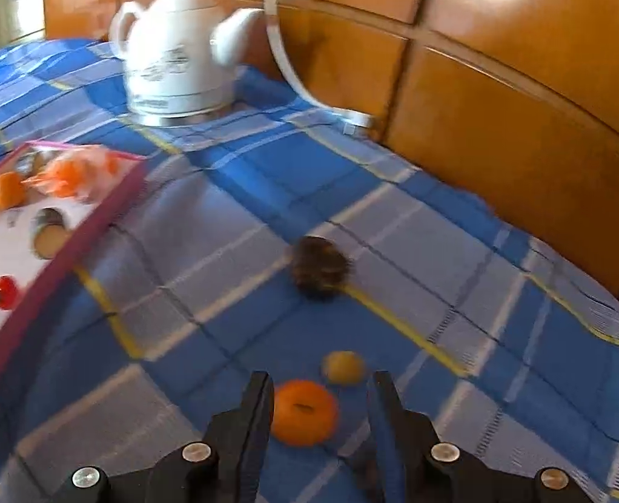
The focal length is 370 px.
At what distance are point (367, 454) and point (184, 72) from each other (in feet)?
1.405

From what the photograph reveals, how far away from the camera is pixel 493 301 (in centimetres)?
30.6

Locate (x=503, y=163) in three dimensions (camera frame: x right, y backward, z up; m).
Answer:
(0.229, -0.395, 0.109)

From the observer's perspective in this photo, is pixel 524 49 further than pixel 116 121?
No

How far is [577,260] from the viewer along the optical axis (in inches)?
14.84

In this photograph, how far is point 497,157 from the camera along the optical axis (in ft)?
1.296

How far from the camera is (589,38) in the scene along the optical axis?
0.251 meters

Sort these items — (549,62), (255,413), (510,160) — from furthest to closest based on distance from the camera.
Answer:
(510,160), (549,62), (255,413)

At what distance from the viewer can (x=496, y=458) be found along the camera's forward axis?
0.206 meters

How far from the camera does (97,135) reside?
40.8cm

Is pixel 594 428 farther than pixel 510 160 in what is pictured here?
No

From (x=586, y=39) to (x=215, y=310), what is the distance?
0.436 m

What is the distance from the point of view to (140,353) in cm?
22.5

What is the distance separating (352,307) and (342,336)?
1.11 inches

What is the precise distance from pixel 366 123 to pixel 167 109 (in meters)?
0.254

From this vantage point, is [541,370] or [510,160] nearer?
[541,370]

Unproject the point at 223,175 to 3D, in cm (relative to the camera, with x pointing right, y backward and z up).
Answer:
(-8.6, -36.2, 7.7)

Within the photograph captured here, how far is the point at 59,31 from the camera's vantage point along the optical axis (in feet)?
3.172

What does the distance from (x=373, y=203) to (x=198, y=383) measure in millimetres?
246

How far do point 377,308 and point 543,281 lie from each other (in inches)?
7.89

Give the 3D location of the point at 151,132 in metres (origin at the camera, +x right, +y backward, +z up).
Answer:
(-0.195, -0.417, 0.150)

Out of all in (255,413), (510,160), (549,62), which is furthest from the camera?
(510,160)

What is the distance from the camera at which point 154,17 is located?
0.361 metres
